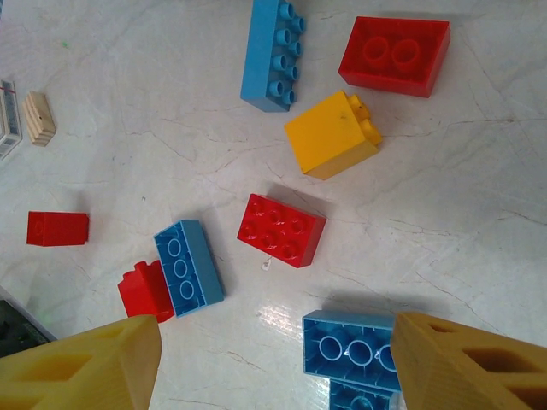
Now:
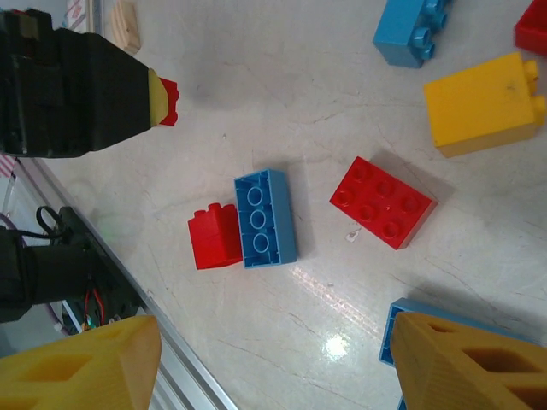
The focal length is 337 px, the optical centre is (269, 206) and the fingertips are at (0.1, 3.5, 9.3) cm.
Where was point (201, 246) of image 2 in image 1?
[133, 306]
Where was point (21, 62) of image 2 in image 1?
out of view
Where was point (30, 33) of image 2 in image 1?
out of view
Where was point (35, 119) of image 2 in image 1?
out of view
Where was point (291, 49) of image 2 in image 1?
[186, 112]
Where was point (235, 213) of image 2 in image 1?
[160, 268]
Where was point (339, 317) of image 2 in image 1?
[271, 343]
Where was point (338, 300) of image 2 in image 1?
[267, 327]
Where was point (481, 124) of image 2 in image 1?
[330, 149]
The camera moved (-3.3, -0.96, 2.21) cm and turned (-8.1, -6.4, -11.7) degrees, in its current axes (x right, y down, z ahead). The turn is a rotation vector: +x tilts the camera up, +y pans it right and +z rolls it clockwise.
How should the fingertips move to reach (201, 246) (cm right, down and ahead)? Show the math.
In image 1: (133, 306)
Lens distortion: small
Corrected for the turn = (133, 306) rotated by (8.1, 6.4, 11.7) degrees = (166, 230)
Disparity in x = 166 − 201 = -35 px
Pixels from centre = 166 − 269 = -103 px
Depth = (focal length × move right − pixels from centre × move ahead) / disparity = (337 × (-3.3) − (-103) × 2.21) / (-35) = (-1112.1 − (-227.63)) / (-35) = -884.47 / (-35) = 25.3 cm
Right of the camera = (x − centre x) × depth / focal length = (201 − 269) × 25.3 / 337 = -5.1 cm
Down from the camera = (y − centre y) × depth / focal length = (246 − 206) × 25.3 / 337 = 3.0 cm
From the fingertips = (right, down, depth) − fingertips = (-5.1, 3.0, 25.3) − (0.1, 3.5, 9.3) = (-5.2, -0.5, 16.0) cm
If I closed now, would that point be between the fingertips? no
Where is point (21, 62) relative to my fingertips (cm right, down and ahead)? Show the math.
In image 1: out of view, so can't triangulate
Estimated depth ≈ 13.9 cm
Right of the camera = (x − centre x) × depth / focal length = (21 − 269) × 13.9 / 337 = -10.2 cm
Down from the camera = (y − centre y) × depth / focal length = (62 − 206) × 13.9 / 337 = -5.9 cm
From the fingertips = (right, down, depth) − fingertips = (-10.2, -5.9, 13.9) − (0.1, 3.5, 9.3) = (-10.3, -9.4, 4.6) cm
If I closed now, would that point be between the fingertips? no
